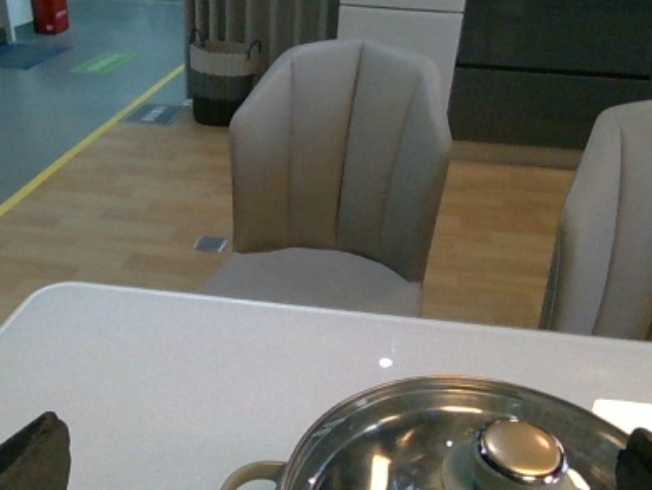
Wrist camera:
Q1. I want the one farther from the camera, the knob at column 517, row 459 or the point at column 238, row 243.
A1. The point at column 238, row 243.

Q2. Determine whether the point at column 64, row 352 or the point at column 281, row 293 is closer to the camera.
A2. The point at column 64, row 352.

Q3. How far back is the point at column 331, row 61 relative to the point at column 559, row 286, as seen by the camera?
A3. 31 centimeters.

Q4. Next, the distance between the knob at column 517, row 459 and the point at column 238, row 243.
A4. 128 centimeters.

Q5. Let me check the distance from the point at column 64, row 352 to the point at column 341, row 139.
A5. 94 centimeters.

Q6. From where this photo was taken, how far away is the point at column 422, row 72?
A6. 140 centimeters.

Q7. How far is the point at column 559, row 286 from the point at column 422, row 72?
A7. 53 centimeters.

